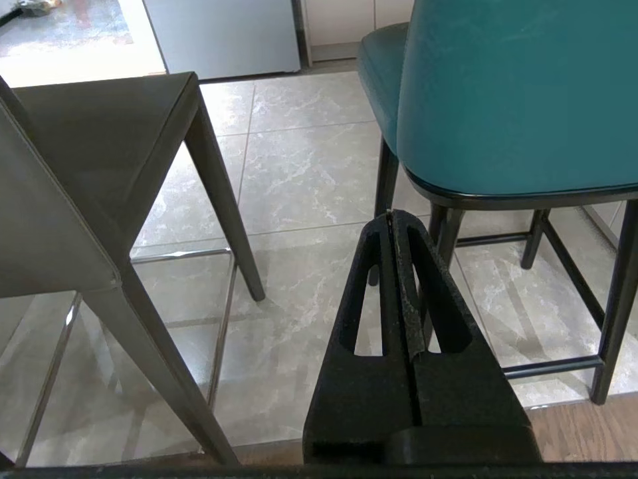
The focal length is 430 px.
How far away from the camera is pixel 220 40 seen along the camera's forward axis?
1.961 m

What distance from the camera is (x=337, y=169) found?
56.97 inches

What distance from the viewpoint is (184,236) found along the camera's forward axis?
1.274 metres

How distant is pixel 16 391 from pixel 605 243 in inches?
56.57

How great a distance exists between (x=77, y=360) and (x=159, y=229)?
1.430ft

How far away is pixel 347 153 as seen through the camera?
151.0 cm

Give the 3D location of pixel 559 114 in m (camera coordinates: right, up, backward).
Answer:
(0.203, 0.105, -0.344)

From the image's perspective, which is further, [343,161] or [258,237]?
[343,161]

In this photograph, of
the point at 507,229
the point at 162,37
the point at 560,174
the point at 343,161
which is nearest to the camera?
the point at 560,174

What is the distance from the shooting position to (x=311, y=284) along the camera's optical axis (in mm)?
1088

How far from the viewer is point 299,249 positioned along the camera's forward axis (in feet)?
3.881

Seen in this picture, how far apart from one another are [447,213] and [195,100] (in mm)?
424

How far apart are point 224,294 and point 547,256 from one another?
0.830 meters

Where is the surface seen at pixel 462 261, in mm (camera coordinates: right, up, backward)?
(374, -56, -1091)

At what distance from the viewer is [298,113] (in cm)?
176.2

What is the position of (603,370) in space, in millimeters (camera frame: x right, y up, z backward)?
(503, -231, -712)

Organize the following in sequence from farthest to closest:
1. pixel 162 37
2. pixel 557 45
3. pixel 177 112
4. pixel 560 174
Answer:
pixel 162 37 > pixel 177 112 > pixel 560 174 > pixel 557 45

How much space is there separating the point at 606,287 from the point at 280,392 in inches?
31.43

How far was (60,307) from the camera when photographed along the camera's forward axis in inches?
44.53

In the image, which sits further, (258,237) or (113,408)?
(258,237)

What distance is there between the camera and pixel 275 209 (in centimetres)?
132.2

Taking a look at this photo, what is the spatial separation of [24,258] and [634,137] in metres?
0.548

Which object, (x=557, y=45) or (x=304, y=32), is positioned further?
(x=304, y=32)
